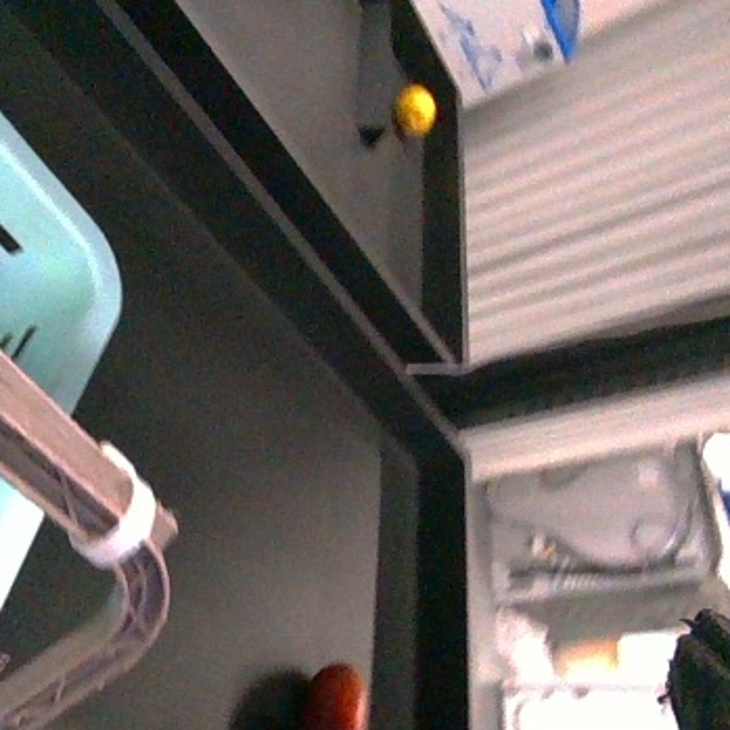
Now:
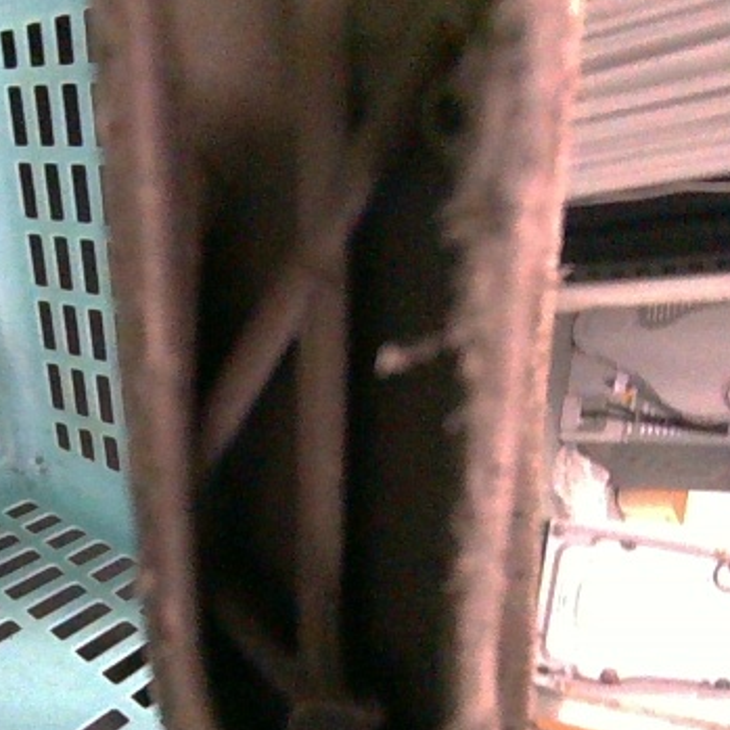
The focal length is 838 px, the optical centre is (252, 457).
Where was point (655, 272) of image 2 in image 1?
[583, 400]
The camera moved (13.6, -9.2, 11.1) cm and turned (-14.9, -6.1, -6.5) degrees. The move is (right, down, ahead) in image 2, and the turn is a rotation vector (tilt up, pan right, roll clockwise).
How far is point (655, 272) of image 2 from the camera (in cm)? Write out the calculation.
Match in image 1: (583, 400)
Lens distortion: small
Without the rotation = (583, 400) rotated by (14.9, 6.1, 6.5) degrees = (729, 211)
Disparity in x = 729 - 655 = 74 px
Pixels from centre = 729 - 252 = 477 px
Depth = (focal length * move right - pixels from centre * move ahead) / disparity = (838 * 13.6 - 477 * 11.1) / 74 = (11396.8 - 5294.7) / 74 = 6102.1 / 74 = 82.5 cm
